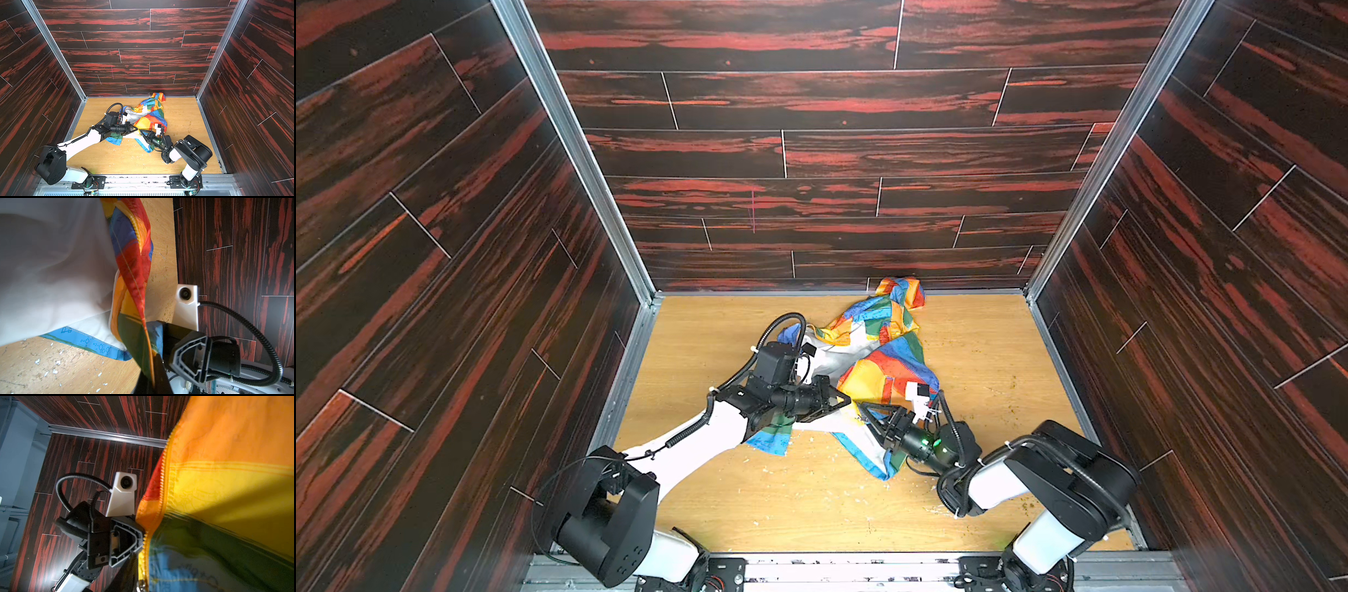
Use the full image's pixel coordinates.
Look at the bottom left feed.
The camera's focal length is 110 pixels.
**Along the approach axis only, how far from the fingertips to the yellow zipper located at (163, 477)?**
Approx. 53mm

